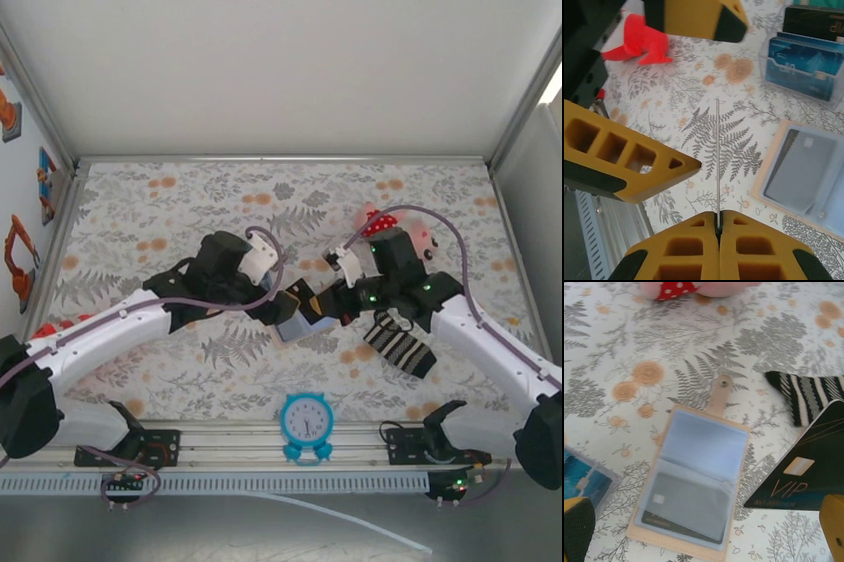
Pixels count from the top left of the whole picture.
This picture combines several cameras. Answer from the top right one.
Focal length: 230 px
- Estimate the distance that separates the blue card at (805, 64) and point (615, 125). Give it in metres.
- roughly 0.239 m
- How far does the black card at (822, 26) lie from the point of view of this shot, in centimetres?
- 24.2 cm.
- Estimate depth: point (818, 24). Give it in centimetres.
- It's about 24.6 cm away.
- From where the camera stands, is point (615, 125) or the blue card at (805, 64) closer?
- Point (615, 125).
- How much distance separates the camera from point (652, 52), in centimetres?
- 43.3 cm from the camera.
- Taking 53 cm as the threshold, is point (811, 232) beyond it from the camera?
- No
